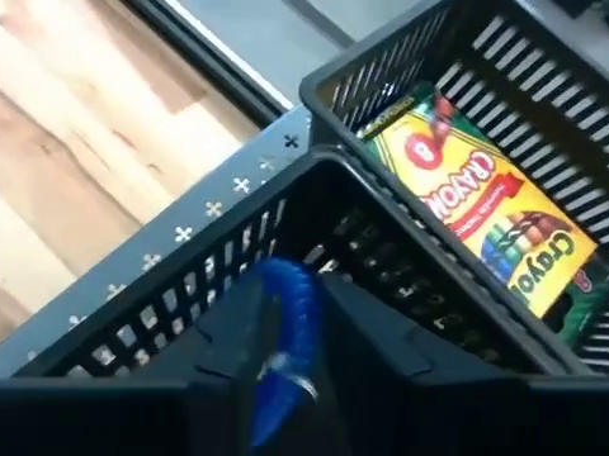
Query: wrist view, how much up or down to line the jaws with the basket at x=575, y=133? In cm, please. Roughly is fine.
Result: Looks like 3 centimeters up.
Query: how far sideways is the basket at x=575, y=133 from the tool tip
In cm, please. Roughly is fine.
Result: Approximately 12 centimeters right.
Query: Along the gripper's pointing direction, would the basket at x=575, y=133 lie beyond a 16 centimeters advance?
Result: No.
